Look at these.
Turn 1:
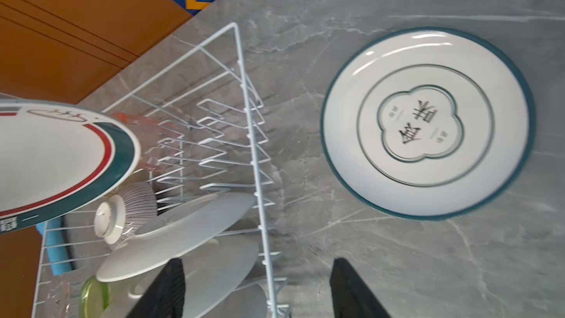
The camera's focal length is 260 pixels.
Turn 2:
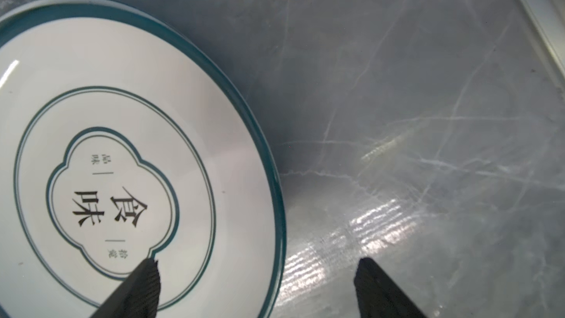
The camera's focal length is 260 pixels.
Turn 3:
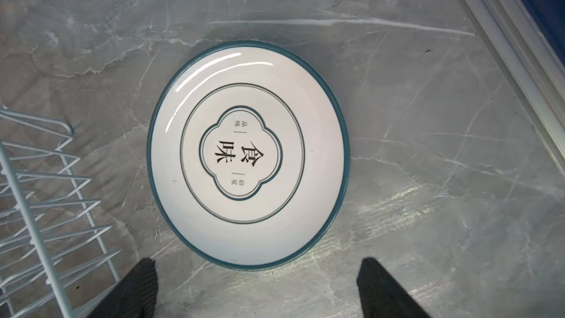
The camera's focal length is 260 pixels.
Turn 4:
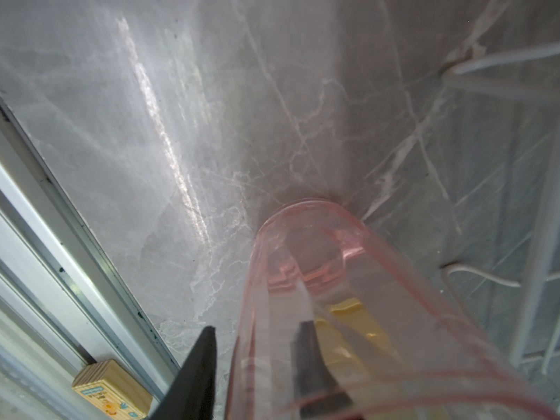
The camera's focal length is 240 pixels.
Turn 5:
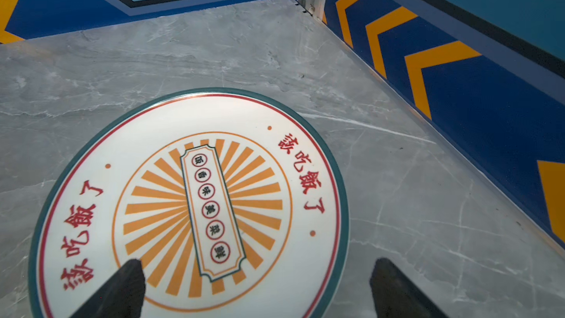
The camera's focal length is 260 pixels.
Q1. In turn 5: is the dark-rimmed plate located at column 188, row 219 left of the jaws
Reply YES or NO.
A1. YES

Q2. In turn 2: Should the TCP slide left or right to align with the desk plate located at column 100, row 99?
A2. Left

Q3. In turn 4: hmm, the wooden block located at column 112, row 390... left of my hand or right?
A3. Left

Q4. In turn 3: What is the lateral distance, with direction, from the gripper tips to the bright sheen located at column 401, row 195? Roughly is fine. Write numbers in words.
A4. Twelve centimetres right

